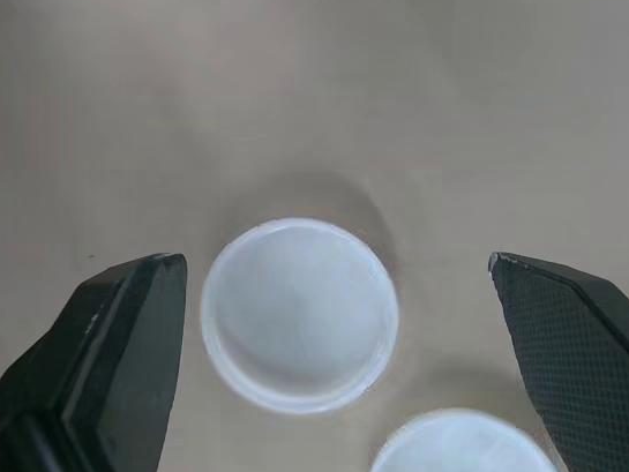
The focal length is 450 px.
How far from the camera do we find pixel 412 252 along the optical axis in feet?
0.460

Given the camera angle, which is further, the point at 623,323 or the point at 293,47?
the point at 293,47

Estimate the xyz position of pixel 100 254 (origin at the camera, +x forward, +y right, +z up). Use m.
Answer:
(0.140, -0.068, -0.006)

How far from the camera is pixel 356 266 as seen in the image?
0.137m

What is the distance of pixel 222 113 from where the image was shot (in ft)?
0.478

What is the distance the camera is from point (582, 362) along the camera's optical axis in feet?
0.239

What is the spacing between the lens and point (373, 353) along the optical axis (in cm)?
13.5

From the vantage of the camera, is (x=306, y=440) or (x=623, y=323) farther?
(x=306, y=440)

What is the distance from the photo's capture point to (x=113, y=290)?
2.71 inches

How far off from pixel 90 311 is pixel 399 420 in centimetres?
9.9

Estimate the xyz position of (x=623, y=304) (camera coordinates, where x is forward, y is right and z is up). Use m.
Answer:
(0.072, 0.048, -0.011)

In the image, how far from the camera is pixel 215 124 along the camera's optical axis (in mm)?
145

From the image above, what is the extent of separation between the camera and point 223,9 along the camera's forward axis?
0.149 m

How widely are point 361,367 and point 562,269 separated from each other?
6.8cm

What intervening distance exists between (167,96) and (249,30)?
3.5 cm

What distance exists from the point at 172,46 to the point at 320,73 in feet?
0.166

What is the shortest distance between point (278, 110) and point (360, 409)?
96 mm

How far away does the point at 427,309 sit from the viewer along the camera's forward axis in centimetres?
13.7

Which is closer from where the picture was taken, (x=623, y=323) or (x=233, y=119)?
(x=623, y=323)

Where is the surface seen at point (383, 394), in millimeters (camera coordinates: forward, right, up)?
(134, 20, -46)

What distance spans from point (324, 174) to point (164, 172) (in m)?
0.052
